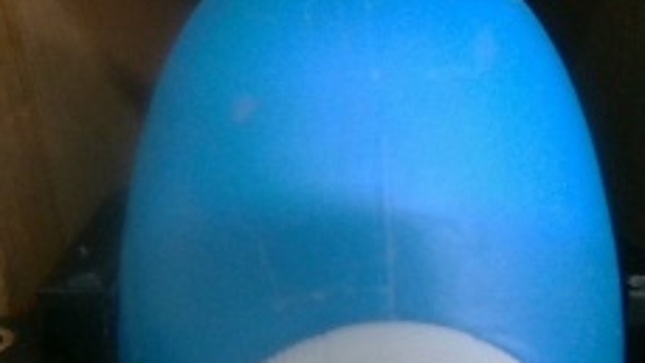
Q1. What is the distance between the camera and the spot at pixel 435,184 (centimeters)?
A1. 6.7 cm

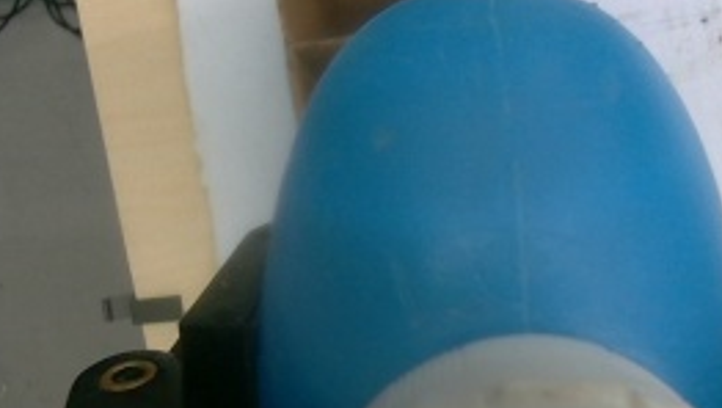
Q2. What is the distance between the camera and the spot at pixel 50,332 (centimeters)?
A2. 124.5 cm

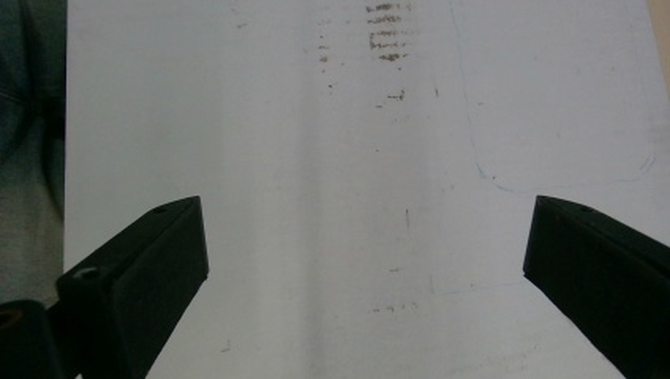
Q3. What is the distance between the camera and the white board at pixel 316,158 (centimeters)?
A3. 25.9 cm

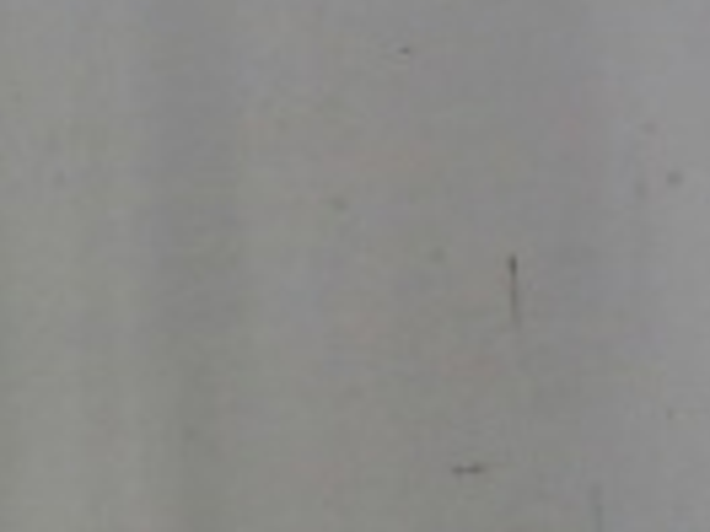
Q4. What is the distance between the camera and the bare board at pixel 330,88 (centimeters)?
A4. 25.4 cm

